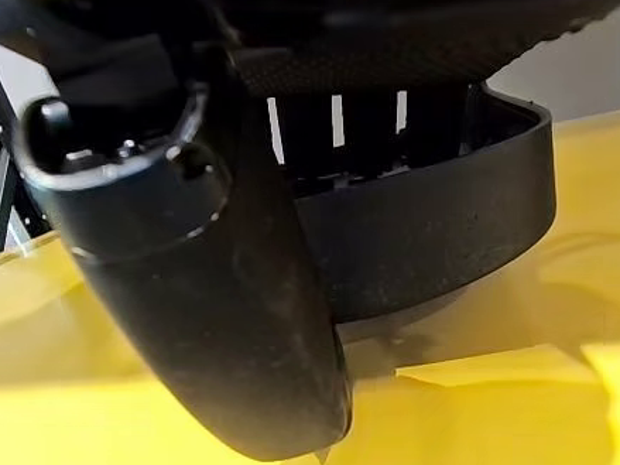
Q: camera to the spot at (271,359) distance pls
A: 0.076 m.
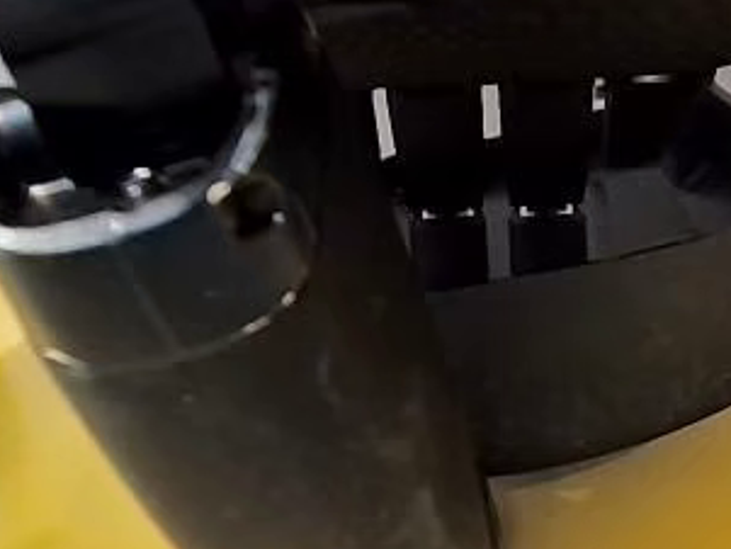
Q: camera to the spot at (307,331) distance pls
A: 0.064 m.
